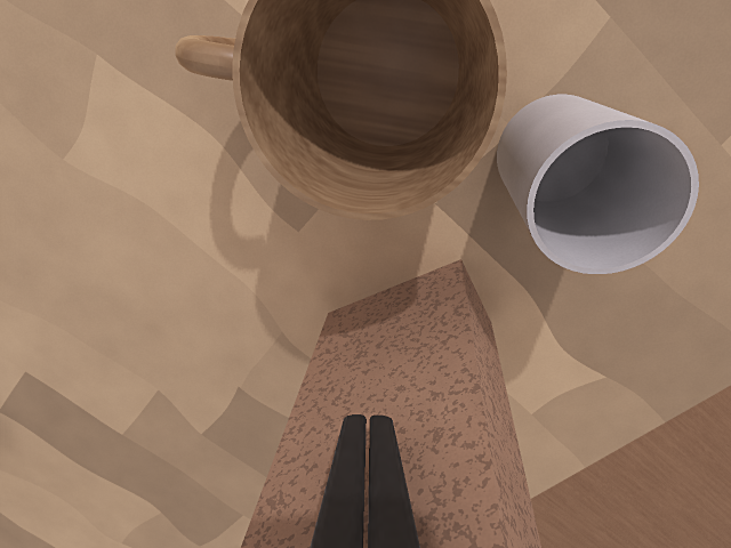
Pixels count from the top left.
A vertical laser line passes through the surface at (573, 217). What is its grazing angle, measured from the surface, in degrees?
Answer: 0
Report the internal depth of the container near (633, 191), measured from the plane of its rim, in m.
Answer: 0.069
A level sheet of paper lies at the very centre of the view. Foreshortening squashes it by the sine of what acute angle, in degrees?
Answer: 63
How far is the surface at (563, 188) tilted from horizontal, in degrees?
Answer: 0
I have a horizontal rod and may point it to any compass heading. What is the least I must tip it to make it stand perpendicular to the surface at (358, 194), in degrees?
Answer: 2
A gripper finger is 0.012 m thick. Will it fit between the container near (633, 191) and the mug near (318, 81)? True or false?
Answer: true
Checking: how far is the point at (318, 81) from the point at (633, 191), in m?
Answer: 0.130
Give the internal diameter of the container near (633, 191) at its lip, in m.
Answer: 0.043
